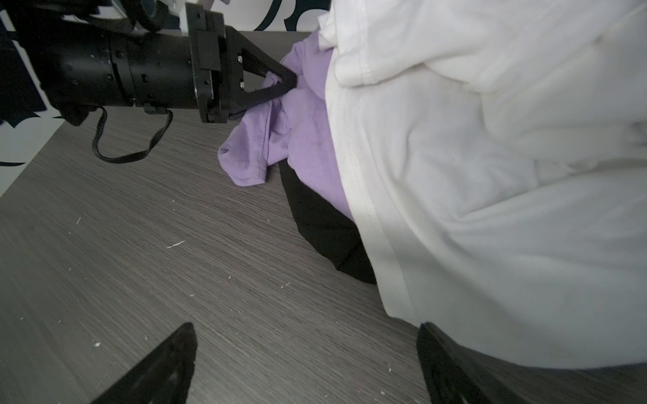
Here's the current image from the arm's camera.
Holding the white garment at (490, 174) in place, would the gripper need a rightward shift to come in line with it?
Yes
The black garment at (321, 224) stays put while the white garment at (490, 174) is moved to it. Is that move closer to the camera or farther from the camera?
farther
Pretend the robot grabs the white garment at (490, 174) and brings it to the black garment at (321, 224). Does the gripper carry it left or right in the frame?
left
